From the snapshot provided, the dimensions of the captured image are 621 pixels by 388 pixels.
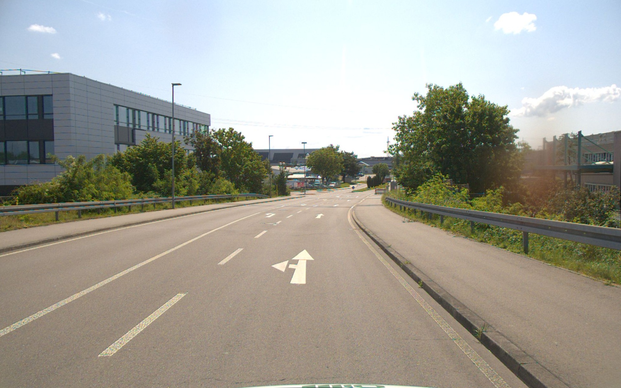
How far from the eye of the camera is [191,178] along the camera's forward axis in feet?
138

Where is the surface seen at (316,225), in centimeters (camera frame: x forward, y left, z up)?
(2173, -3, -137)

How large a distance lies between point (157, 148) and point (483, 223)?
3034 cm

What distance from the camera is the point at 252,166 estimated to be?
222 ft

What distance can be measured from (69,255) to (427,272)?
779 centimetres

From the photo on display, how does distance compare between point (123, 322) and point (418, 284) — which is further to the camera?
point (418, 284)

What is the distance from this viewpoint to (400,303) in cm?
705

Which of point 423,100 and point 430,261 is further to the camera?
point 423,100

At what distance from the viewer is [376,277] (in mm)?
9060

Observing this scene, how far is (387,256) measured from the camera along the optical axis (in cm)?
1194

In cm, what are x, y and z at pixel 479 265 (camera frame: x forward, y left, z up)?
(943, -296, -129)

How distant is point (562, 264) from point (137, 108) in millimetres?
63704

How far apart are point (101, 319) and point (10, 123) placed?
55664 millimetres

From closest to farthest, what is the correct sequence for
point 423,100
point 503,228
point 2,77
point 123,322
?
1. point 123,322
2. point 503,228
3. point 423,100
4. point 2,77

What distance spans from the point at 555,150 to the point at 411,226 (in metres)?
54.0

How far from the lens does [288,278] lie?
355 inches

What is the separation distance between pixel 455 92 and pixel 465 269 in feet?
97.2

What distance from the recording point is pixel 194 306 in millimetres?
6788

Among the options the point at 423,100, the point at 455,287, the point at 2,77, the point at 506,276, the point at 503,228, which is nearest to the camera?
the point at 455,287

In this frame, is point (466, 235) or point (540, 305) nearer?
point (540, 305)

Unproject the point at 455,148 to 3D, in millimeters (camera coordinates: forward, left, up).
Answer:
(37889, -10174, 2951)

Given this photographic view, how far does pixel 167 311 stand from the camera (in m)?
6.45

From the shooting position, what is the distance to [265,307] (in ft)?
22.2
